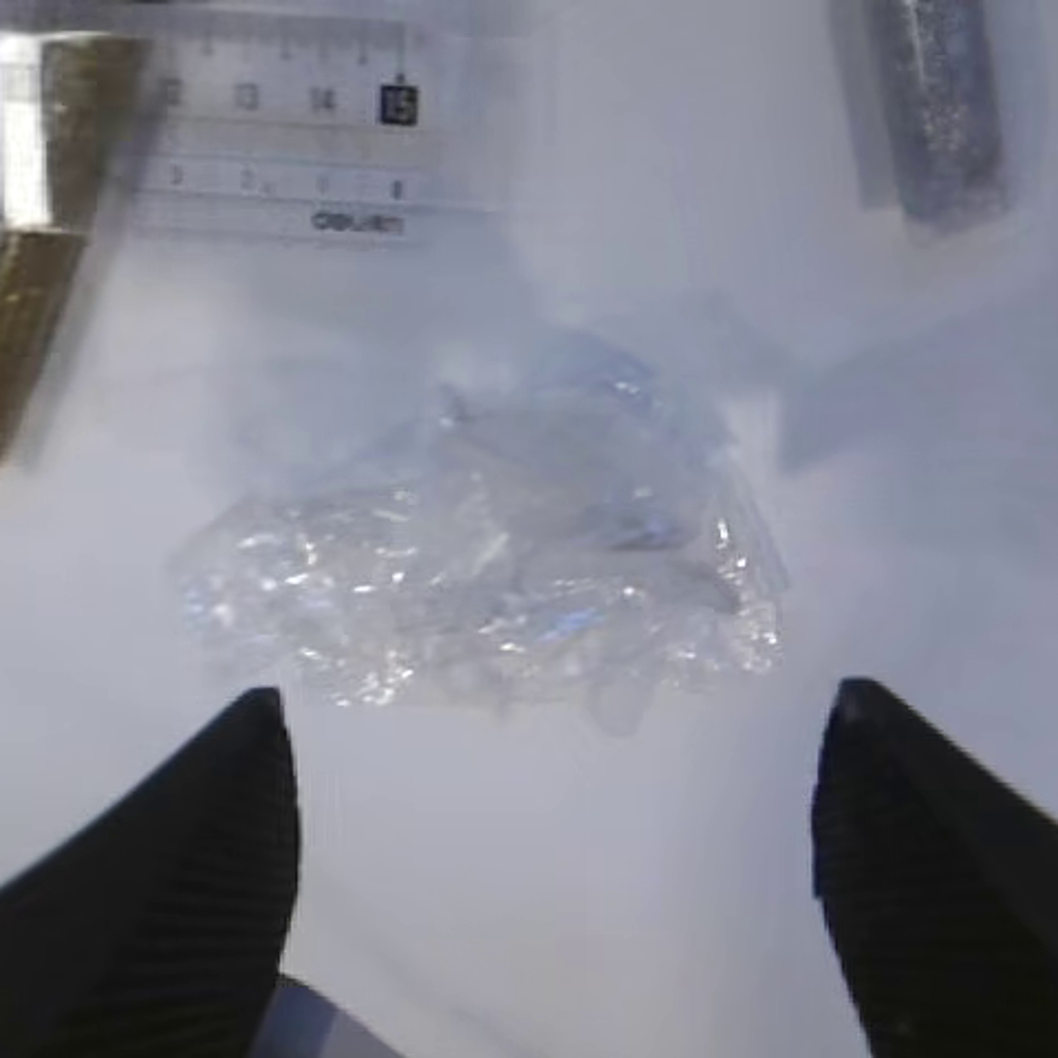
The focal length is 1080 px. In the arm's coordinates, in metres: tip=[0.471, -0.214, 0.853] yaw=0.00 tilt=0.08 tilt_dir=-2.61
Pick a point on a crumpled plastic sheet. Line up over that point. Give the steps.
Crumpled plastic sheet: at (490, 563)
Going straight down, the gripper lands at: (568, 478)
Offset right in the image ≈ -0.013 m
Offset up in the image ≈ -0.016 m
Image right, in the arm's axes = (cos(yaw), sin(yaw)) = (cos(0.00), sin(0.00)) = (1.000, 0.000)
Image up, in the arm's axes = (-sin(yaw), cos(yaw)) = (0.000, 1.000)
Move = offset right · image right + offset up · image up = -0.013 · (1.000, 0.000) + (-0.016) · (0.000, 1.000) = (-0.013, -0.016) m
Target = tip + move = (0.471, -0.214) + (-0.013, -0.016) = (0.458, -0.230) m
Length of the move = √((-0.013)² + (-0.016)²) = 0.021 m
Lined up already (within 0.02 m)? 0.021 ≥ 0.02, so no
